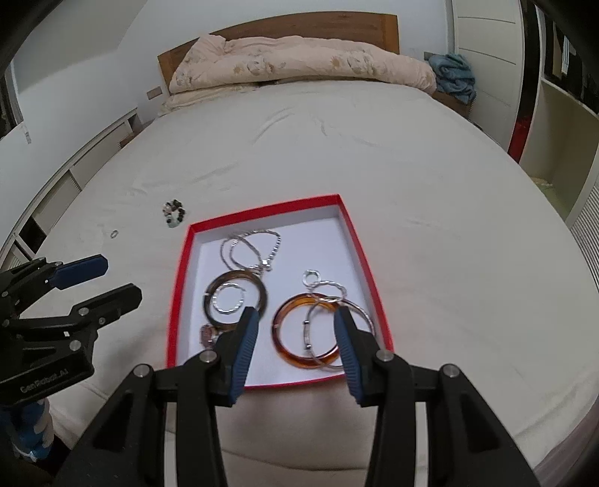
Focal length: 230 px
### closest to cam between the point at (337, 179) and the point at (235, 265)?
point at (235, 265)

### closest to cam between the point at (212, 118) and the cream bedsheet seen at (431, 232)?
cream bedsheet seen at (431, 232)

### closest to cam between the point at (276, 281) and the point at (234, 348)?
point at (234, 348)

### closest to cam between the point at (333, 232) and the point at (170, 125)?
point at (333, 232)

